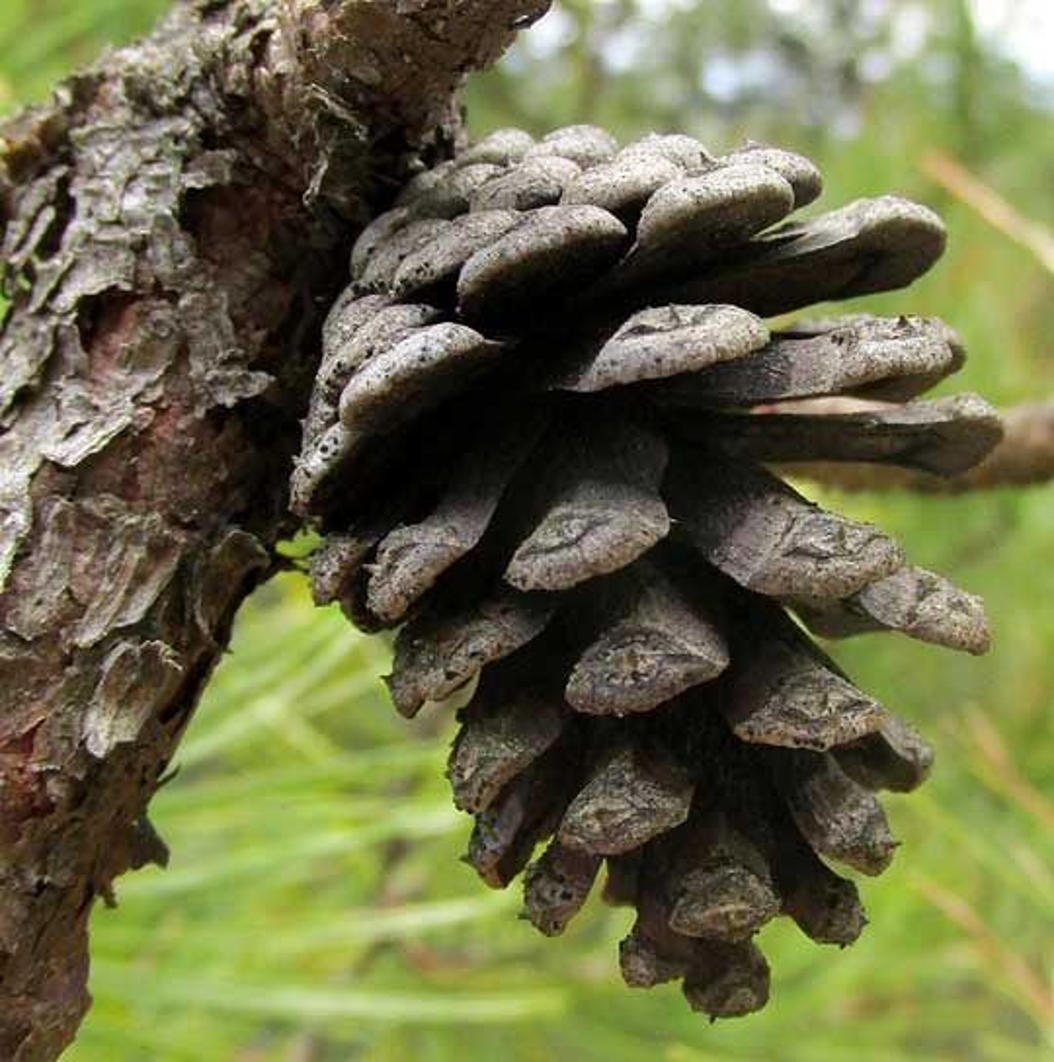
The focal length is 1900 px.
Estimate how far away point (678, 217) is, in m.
0.11
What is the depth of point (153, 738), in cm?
12.8
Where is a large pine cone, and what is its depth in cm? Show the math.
Location: (637, 526)
Endpoints: (559, 135), (738, 1010)
Apparent size = sqrt((738 - 559)**2 + (1010 - 135)**2) = 893 px
Physical size ~ 5.7 cm
Depth = focal length * physical size / apparent size = 1900 * 5.7 / 893 = 12.1 cm
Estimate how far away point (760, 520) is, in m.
0.12
